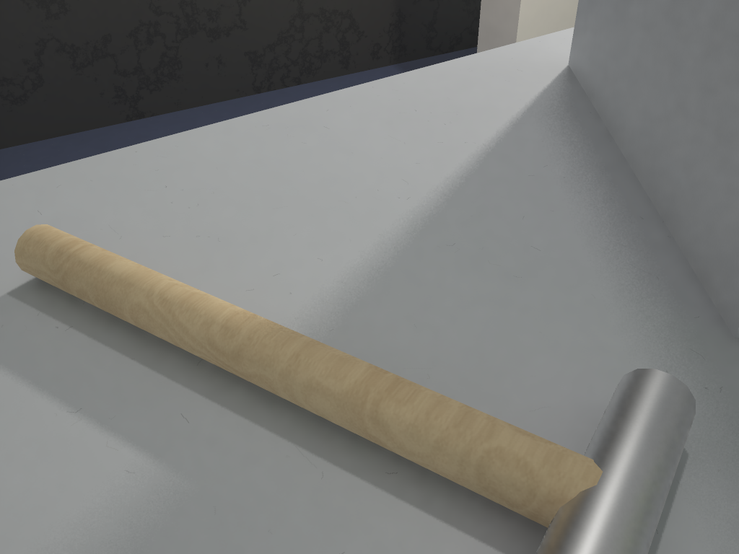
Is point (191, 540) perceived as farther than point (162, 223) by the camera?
No

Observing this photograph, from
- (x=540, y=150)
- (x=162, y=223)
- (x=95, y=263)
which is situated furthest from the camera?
(x=540, y=150)

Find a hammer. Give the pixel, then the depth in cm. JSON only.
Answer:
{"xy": [405, 412], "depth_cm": 22.7}

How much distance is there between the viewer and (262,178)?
0.413 m

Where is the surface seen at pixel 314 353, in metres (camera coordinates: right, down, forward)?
(-0.020, 0.028, 0.248)

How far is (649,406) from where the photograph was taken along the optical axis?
224 mm

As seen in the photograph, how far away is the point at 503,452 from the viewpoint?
0.696 ft

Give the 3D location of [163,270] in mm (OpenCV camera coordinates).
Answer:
(-100, -3, 335)

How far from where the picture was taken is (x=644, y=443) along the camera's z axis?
212 millimetres

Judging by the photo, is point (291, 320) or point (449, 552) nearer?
point (449, 552)

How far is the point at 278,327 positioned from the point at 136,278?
7.0 cm

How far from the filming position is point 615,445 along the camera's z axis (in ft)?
0.697

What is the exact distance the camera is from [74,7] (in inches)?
98.15

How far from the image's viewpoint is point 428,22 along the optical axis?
3336mm

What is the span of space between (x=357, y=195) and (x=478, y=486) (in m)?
0.216

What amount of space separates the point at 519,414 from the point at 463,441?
0.048m

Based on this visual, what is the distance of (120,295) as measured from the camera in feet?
0.937

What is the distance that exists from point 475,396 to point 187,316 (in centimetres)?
11.6
